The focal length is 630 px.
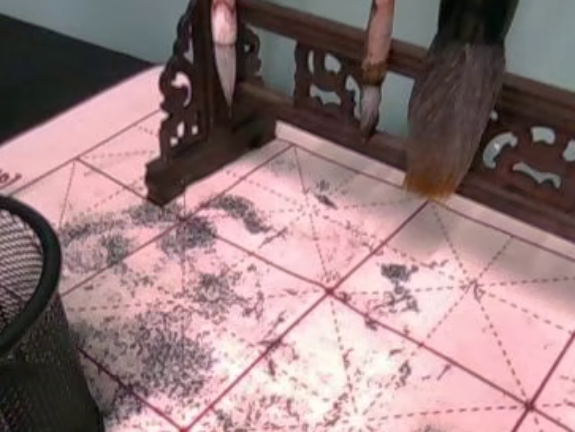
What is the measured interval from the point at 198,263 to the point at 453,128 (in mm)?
147

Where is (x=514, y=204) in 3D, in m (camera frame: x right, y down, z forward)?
(0.096, -0.004, 0.276)

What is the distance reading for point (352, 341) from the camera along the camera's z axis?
0.287m

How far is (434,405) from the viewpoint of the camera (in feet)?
0.851

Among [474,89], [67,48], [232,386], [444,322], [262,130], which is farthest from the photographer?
[67,48]

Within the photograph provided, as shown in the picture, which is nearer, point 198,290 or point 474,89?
point 474,89

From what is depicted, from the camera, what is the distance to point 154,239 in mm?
343

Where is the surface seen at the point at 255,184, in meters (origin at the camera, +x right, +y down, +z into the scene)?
(-0.020, -0.019, 0.385)

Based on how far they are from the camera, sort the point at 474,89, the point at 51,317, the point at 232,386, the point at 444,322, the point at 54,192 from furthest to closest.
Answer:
the point at 54,192
the point at 444,322
the point at 232,386
the point at 474,89
the point at 51,317

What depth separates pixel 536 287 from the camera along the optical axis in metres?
0.318

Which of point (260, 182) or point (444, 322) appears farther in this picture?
point (260, 182)

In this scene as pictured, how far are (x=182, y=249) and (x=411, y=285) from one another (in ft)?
0.397

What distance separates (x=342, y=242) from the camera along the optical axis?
34.3 cm

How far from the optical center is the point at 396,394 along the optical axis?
264mm

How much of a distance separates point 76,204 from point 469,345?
9.20 inches

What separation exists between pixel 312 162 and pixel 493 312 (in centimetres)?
15.5

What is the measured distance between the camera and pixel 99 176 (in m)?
0.392

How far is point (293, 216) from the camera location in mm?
361

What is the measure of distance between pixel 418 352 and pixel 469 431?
4.3 cm

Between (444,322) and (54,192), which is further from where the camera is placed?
(54,192)

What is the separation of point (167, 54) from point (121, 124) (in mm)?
109

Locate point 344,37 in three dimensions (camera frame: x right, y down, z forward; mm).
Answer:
(25, -80, 294)

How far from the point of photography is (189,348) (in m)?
0.280
